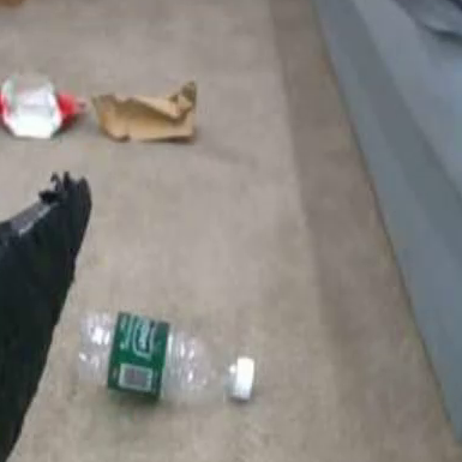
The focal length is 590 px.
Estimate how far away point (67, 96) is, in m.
1.128
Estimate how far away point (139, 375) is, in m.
0.569
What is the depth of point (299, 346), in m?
0.680
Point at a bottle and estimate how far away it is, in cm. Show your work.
Location: (135, 354)
Edges: (81, 341), (252, 382)
Apparent size = √((252 − 81)² + (382 − 341)²) = 176 px
True size ≈ 17.3 cm
Distance from the camera = focal length × true size / apparent size = 590 × 17.3 / 176 = 58.0 cm
